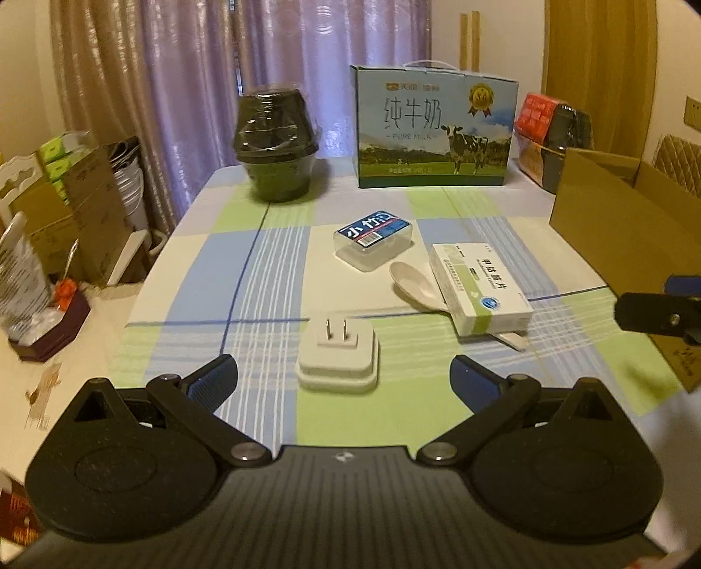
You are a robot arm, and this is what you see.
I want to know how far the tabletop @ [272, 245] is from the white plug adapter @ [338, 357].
About 21.5 cm
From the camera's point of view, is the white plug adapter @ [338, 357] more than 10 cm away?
Yes
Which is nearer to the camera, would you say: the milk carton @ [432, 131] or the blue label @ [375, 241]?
The blue label
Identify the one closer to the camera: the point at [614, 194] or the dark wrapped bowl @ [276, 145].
The point at [614, 194]
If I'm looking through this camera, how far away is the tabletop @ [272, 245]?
About 41.1 cm
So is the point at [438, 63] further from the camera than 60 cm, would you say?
Yes
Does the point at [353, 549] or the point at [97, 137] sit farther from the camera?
The point at [97, 137]
